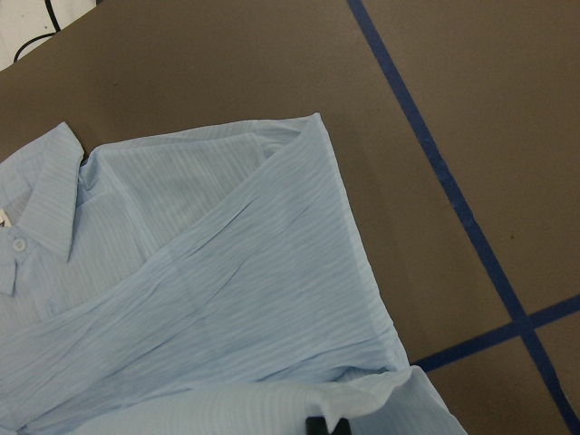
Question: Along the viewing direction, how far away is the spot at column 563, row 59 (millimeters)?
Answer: 294 millimeters.

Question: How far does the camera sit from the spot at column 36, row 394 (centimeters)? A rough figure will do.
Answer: 37 centimeters.

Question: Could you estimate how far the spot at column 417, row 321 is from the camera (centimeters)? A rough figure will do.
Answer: 30 centimeters.

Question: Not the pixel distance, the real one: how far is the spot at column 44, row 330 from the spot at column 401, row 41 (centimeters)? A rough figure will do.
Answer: 39 centimeters.

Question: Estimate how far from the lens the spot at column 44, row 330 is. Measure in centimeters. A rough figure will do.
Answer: 38 centimeters.

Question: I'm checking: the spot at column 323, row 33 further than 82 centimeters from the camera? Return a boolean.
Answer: False

